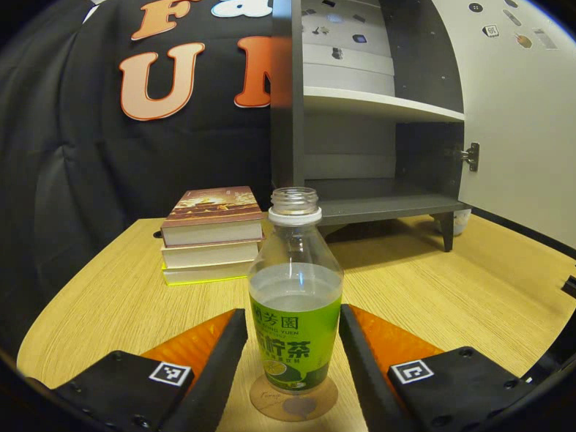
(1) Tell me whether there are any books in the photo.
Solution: Yes, there is a stack of books on the table.
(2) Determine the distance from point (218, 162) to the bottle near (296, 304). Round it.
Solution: 69 cm
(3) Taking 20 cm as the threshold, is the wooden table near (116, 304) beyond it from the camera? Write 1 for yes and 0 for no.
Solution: 1
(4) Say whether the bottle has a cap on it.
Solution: No, the bottle is open at the top.
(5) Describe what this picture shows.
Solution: A clear bottle with a green label stands between two gripper fingers on a light wooden table, with a stack of books and an open grey cabinet behind it.
